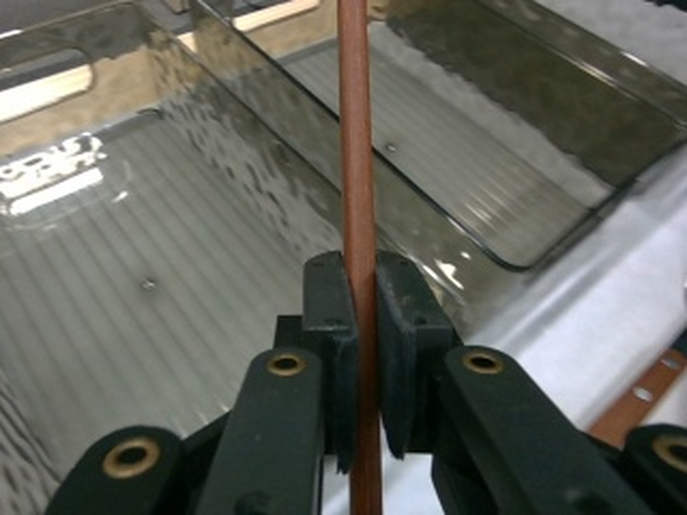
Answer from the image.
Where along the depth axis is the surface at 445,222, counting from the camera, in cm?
I'd estimate 19.5 cm.
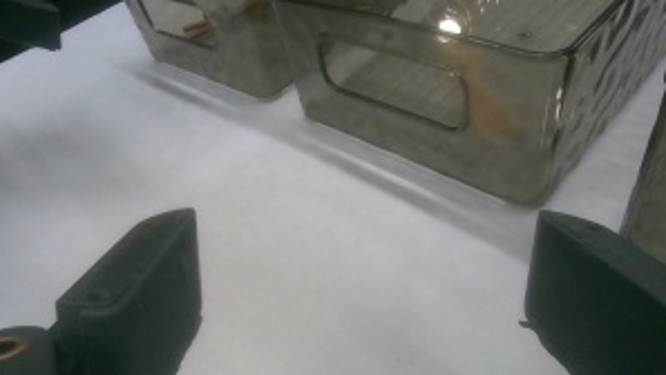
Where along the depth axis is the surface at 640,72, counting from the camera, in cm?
I'd estimate 24.4 cm.
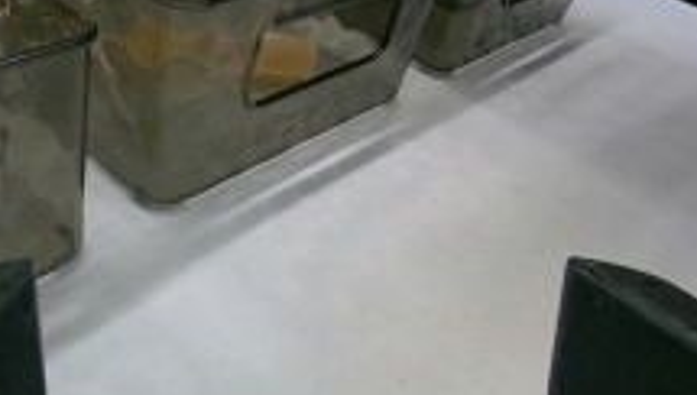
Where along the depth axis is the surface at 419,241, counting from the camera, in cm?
I'd estimate 26.2 cm.
